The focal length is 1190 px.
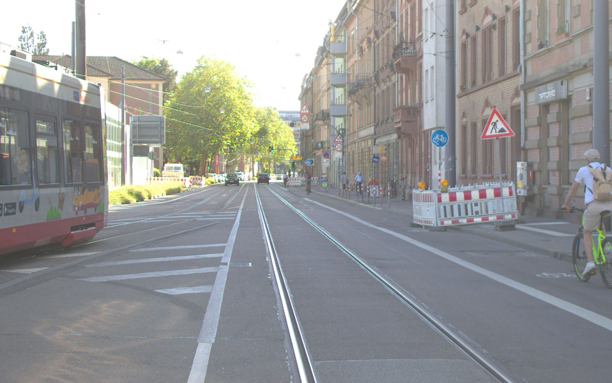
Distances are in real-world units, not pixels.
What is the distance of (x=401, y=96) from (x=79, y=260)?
56152mm

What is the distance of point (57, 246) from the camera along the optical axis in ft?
71.0

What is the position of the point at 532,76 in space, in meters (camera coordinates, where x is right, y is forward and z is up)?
(7.12, 37.58, 3.60)

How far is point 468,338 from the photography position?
35.7 feet

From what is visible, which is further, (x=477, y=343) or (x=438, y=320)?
(x=438, y=320)

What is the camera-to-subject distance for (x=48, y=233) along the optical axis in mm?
19532

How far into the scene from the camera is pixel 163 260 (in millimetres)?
19680

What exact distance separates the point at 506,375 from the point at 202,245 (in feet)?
49.3

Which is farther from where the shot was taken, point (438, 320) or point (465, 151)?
point (465, 151)

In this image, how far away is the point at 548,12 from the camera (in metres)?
35.4

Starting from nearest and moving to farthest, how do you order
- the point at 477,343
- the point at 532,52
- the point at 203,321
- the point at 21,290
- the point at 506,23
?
the point at 477,343
the point at 203,321
the point at 21,290
the point at 532,52
the point at 506,23

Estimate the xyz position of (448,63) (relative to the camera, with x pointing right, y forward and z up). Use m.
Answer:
(6.11, 51.13, 5.44)

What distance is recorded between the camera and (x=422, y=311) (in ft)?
42.9

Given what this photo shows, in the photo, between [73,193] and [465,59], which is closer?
[73,193]

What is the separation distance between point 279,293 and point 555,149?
72.4ft

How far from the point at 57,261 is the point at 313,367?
10.5 metres

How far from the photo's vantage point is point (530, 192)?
36618 mm

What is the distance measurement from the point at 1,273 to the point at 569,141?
19.9 metres

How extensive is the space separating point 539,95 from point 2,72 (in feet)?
74.7

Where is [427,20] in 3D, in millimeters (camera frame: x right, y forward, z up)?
(6433, 63181, 9013)

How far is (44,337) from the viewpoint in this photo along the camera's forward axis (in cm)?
1062

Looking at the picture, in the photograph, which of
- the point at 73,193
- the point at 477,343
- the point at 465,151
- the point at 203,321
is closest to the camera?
the point at 477,343

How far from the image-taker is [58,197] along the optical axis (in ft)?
66.3
